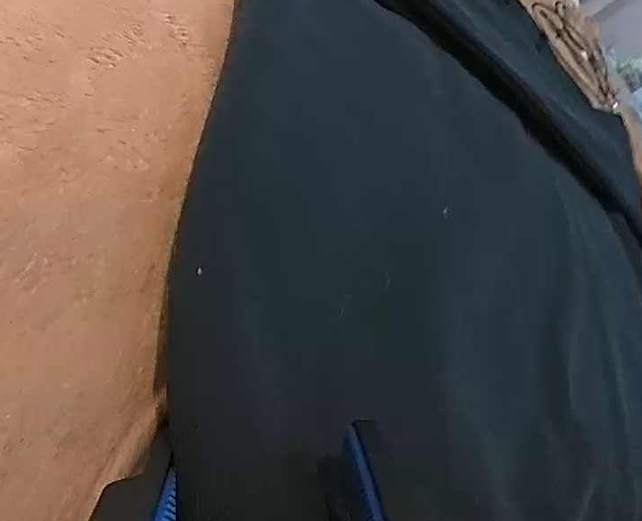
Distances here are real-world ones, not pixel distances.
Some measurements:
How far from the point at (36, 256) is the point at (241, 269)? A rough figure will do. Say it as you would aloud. two inches
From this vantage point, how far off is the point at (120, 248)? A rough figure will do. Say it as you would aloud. four inches
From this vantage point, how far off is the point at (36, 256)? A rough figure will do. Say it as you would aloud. four inches
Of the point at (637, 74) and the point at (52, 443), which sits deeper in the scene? the point at (637, 74)
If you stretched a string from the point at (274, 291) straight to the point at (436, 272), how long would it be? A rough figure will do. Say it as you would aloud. three inches
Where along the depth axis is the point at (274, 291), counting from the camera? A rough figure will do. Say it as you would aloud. five inches
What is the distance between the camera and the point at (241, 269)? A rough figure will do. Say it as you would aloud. five inches
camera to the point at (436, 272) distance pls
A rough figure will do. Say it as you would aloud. eight inches
